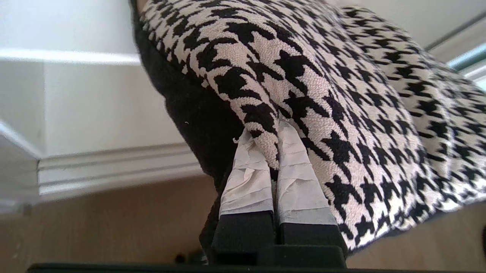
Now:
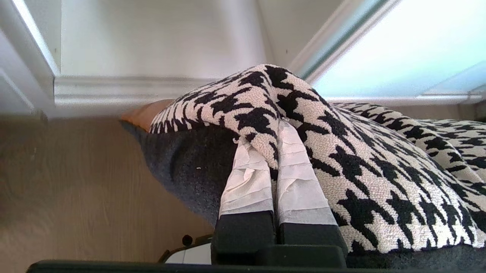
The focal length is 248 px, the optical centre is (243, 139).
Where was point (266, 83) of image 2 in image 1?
moved
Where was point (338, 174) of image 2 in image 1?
moved
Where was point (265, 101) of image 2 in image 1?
moved
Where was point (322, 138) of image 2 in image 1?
moved
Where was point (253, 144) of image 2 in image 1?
moved
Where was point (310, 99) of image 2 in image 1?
moved
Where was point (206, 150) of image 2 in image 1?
moved
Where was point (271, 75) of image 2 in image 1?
moved
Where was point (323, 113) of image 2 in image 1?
moved
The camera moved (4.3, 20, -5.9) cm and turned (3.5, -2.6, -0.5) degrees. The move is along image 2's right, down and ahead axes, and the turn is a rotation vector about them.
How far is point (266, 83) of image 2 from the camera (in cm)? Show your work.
Match in image 1: it moved, so can't triangulate
Estimated depth ≈ 13.8 cm
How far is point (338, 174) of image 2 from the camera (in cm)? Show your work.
Match in image 1: it moved, so can't triangulate
Estimated depth ≈ 11.0 cm
